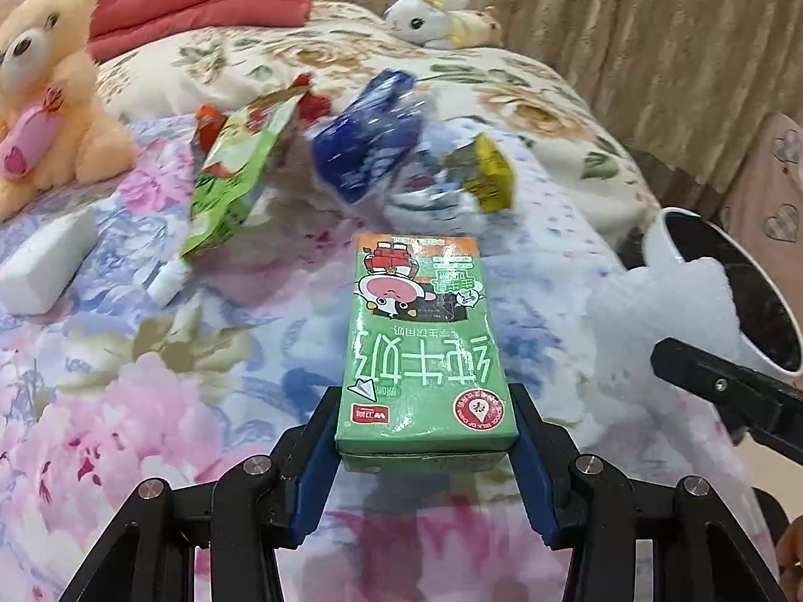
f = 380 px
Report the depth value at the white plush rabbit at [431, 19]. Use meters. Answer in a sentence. The z-distance from the camera to the white plush rabbit at [431, 19] is 0.634 m.
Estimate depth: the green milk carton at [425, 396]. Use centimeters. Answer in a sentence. The green milk carton at [425, 396] sits 9.9 cm from the camera.
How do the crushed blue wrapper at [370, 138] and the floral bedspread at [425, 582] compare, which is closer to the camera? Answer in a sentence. Comparing the crushed blue wrapper at [370, 138] and the floral bedspread at [425, 582], the smaller distance from the camera belongs to the floral bedspread.
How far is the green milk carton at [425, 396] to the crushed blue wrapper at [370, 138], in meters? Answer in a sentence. The segment joining the green milk carton at [425, 396] and the crushed blue wrapper at [370, 138] has a length of 0.139 m.
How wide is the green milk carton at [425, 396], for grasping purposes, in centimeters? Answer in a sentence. A gripper closing on the green milk carton at [425, 396] needs an opening of about 4.4 cm.
